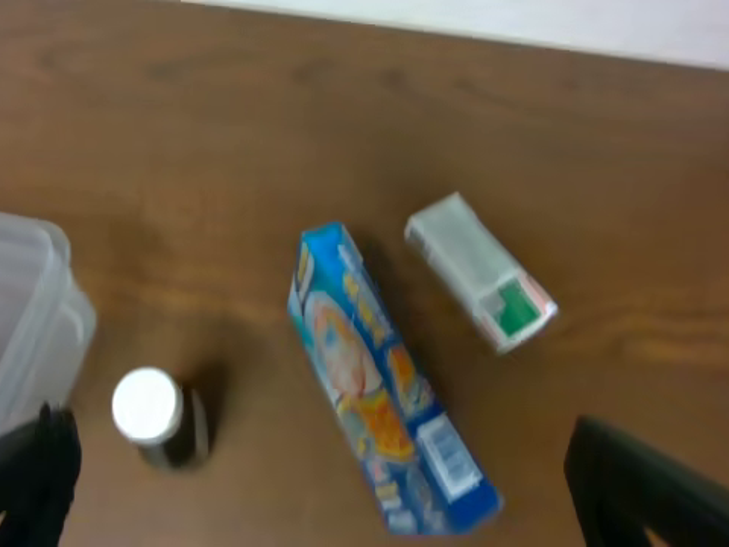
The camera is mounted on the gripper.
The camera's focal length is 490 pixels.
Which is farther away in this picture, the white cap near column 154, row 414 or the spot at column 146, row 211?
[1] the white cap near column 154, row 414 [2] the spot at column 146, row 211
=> 2
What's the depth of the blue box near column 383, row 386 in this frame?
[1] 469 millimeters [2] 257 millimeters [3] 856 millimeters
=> 2
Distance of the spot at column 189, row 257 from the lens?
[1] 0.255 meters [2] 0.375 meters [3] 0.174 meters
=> 2
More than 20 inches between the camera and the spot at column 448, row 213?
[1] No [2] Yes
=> 1
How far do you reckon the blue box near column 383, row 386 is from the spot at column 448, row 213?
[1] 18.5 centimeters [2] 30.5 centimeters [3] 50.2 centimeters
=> 1
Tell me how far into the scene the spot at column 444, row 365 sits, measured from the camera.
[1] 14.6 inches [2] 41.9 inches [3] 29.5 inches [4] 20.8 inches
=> 1
